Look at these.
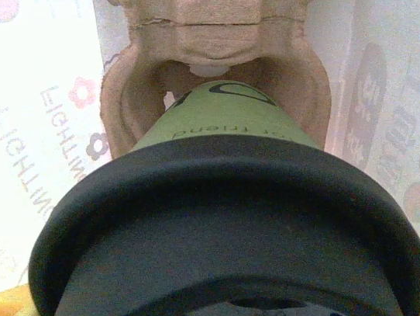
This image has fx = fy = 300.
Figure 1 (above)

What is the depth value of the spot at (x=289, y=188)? 2.4 inches
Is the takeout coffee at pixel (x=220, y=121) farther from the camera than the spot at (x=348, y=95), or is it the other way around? the spot at (x=348, y=95)
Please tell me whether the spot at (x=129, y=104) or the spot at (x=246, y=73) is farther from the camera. the spot at (x=246, y=73)
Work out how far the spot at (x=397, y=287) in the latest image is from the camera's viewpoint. 2.7 inches
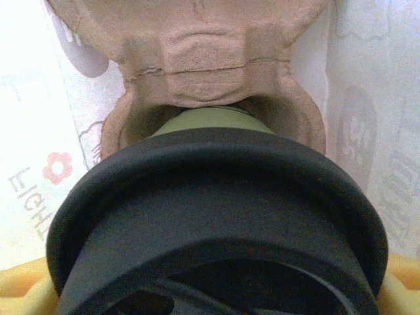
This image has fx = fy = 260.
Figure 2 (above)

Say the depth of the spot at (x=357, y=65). 5.7 inches
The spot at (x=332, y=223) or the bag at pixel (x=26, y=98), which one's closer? the spot at (x=332, y=223)
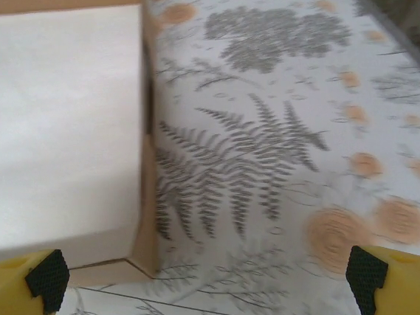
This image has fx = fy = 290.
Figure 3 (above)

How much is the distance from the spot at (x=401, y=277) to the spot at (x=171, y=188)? 5.4 inches
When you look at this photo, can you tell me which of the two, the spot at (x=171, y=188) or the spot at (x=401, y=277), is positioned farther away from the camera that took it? the spot at (x=171, y=188)
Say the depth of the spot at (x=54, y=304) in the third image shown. 3.4 inches
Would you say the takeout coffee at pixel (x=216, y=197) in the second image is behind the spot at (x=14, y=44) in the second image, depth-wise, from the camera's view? no
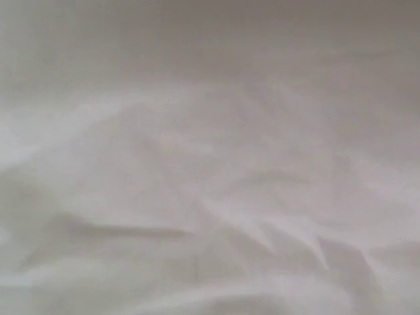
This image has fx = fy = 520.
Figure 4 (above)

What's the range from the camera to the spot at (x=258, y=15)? 5.3 inches
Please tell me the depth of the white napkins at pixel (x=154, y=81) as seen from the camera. 5.6 inches
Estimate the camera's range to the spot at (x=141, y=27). 5.6 inches
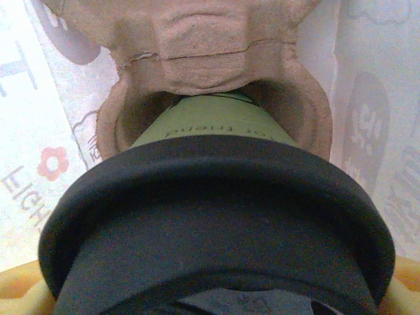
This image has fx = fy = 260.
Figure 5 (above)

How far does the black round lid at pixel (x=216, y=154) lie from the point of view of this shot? 2.1 inches
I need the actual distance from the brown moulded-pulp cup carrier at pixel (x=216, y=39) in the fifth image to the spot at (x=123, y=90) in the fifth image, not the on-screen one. 1.8 inches
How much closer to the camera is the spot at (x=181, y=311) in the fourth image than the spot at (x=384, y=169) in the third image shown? 1.7 inches
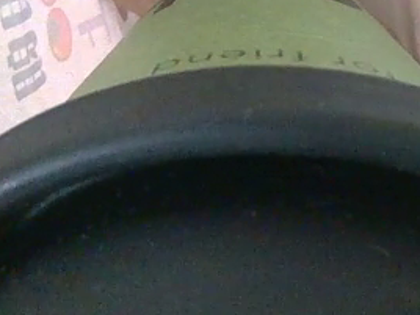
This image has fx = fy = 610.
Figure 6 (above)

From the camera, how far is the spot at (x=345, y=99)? 2.2 inches
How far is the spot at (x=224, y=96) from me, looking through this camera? 2.2 inches
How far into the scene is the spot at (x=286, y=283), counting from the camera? 2.0 inches
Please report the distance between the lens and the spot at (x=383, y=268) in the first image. 2.7 inches
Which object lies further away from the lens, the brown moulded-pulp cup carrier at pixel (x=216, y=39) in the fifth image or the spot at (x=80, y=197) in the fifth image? the brown moulded-pulp cup carrier at pixel (x=216, y=39) in the fifth image
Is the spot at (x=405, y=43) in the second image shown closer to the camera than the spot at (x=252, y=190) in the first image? no
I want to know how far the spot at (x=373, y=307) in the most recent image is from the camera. 1.9 inches
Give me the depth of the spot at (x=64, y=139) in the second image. 6.4 inches
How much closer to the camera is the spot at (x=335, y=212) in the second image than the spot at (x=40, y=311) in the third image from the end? 3.5 inches
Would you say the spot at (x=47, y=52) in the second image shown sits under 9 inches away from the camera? yes
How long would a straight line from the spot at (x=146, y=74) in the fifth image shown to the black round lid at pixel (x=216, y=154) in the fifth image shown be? 3.0 inches
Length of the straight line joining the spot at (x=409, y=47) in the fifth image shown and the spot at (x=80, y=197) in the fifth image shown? 6.3 inches
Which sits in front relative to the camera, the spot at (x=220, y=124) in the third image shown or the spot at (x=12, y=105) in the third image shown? the spot at (x=12, y=105) in the third image shown
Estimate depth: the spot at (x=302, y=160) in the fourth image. 5.4 inches
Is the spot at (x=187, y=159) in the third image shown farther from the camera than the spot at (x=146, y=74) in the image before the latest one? yes
